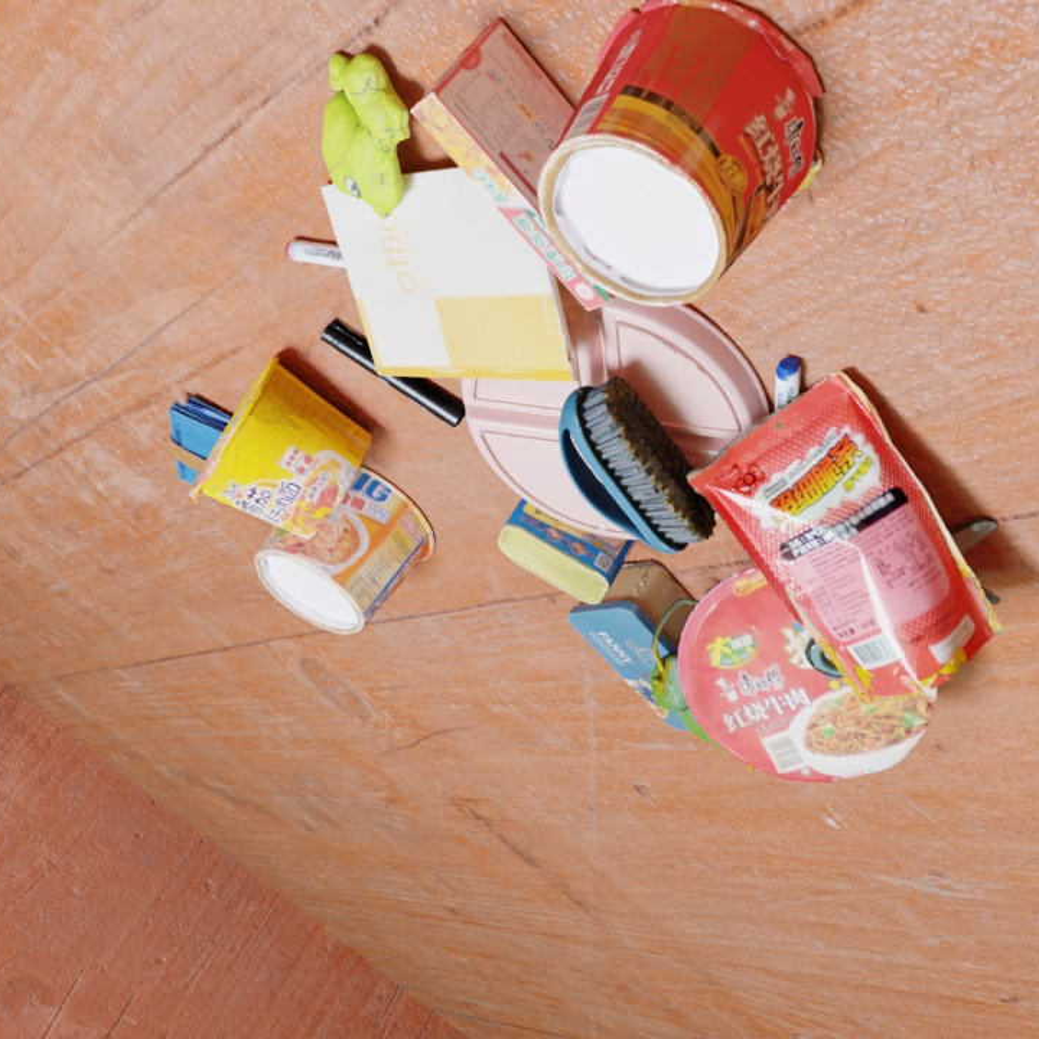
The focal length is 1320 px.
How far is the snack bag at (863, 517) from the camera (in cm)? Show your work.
Edge pixels: (762, 420), (955, 674)
Physical size ≈ 21.1 cm
Size in pixels = √((955 − 762)² + (674 − 420)²) = 319 px
Distance = focal length × physical size / size in pixels = 1320 × 21.1 / 319 = 87.3 cm
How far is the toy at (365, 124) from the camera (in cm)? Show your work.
Edge pixels: (373, 55), (361, 200)
Physical size ≈ 9.4 cm
Size in pixels = √((373 − 361)² + (200 − 55)²) = 145 px
Distance = focal length × physical size / size in pixels = 1320 × 9.4 / 145 = 85.6 cm
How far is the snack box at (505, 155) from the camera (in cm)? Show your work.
Edge pixels: (426, 93), (609, 298)
Physical size ≈ 16.1 cm
Size in pixels = √((609 − 426)² + (298 − 93)²) = 275 px
Distance = focal length × physical size / size in pixels = 1320 × 16.1 / 275 = 77.3 cm
